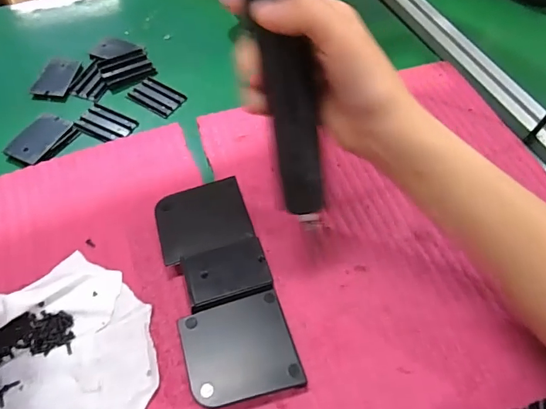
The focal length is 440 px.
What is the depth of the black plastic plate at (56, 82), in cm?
46.7
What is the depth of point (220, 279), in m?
0.31
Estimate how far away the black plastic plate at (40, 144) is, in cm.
41.8
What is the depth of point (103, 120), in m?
0.43
